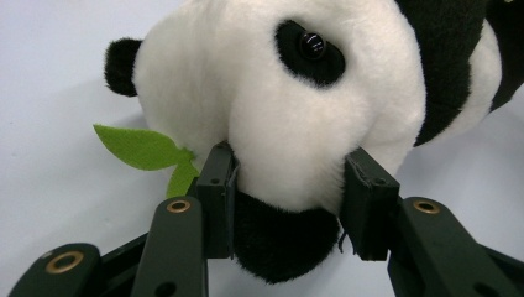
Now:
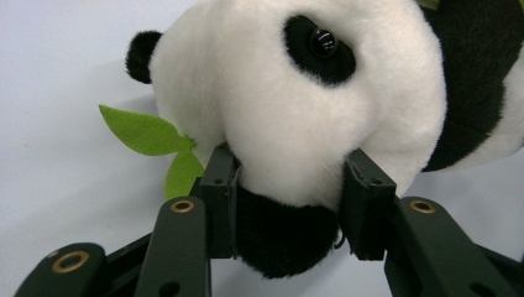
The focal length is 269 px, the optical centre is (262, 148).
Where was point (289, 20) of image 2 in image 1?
moved
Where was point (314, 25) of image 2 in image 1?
moved
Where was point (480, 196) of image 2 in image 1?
[458, 155]
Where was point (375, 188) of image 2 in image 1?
on the gripper
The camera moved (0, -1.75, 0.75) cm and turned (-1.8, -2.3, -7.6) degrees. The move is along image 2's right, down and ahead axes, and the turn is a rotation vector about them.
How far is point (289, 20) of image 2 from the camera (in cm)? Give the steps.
Same point in image 1: it moved, so can't triangulate
Depth by eye ≈ 8.1 cm
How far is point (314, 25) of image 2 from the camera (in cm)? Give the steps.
Same point in image 1: it moved, so can't triangulate
Depth by eye ≈ 8.4 cm
